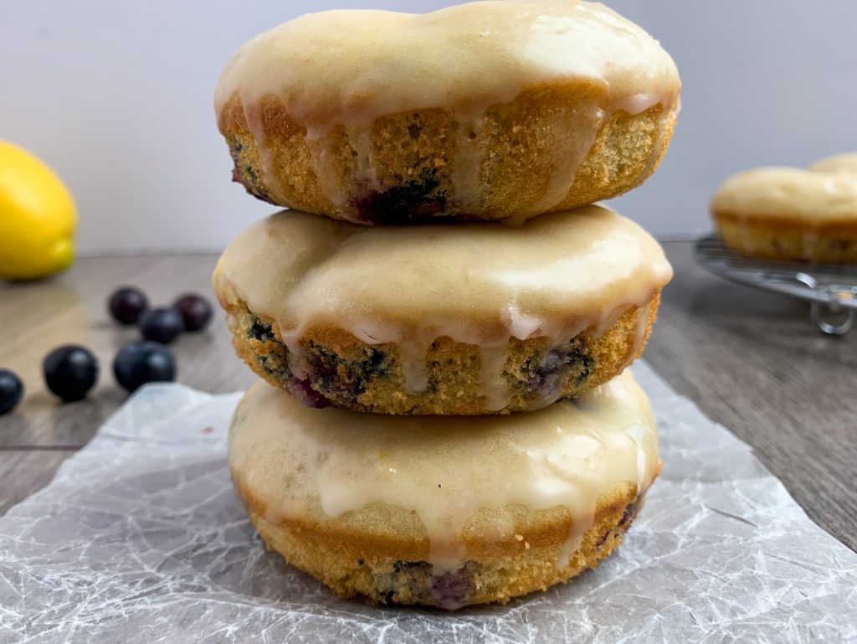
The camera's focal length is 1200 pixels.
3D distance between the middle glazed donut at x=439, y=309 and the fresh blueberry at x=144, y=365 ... 6 inches.
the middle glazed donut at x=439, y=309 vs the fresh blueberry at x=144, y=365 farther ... The fresh blueberry.
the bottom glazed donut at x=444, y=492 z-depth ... 8 inches.
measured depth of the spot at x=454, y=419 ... 8 inches.
